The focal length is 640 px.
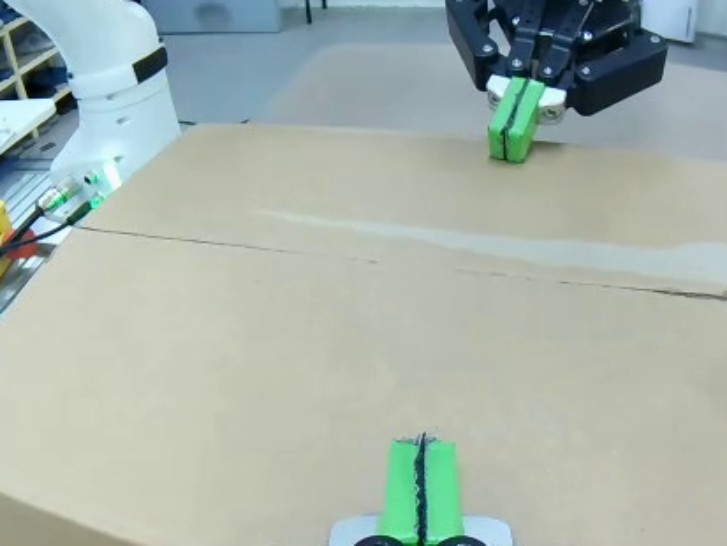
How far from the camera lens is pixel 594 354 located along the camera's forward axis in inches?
7.47

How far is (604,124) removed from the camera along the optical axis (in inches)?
22.09

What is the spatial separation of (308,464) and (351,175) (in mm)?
163

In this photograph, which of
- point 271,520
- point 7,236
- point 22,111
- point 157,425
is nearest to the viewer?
point 271,520

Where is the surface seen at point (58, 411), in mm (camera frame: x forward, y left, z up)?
(189, 99, -44)

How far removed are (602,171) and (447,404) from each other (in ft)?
0.53

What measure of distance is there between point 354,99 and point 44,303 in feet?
1.51

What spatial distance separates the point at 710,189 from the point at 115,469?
271 mm

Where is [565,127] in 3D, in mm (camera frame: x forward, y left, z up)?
(559, -185, 135)

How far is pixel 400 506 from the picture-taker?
12.1 centimetres

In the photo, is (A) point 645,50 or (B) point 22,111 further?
(B) point 22,111

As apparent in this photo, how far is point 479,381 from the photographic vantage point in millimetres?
184

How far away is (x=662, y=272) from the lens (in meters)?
0.22

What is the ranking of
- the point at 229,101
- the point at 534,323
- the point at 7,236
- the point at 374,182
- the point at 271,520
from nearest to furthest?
the point at 271,520
the point at 534,323
the point at 374,182
the point at 7,236
the point at 229,101

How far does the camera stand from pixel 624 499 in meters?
0.15

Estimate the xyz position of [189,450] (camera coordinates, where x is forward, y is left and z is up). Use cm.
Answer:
(17.4, 5.0, -5.0)

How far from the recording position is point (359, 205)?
0.892 ft

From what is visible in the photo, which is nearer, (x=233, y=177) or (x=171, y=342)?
(x=171, y=342)

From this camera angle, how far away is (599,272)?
0.734ft

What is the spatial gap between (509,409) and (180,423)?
9.6cm

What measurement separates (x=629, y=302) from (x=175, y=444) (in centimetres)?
15.6

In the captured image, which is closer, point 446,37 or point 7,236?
point 7,236

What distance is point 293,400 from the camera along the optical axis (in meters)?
0.18
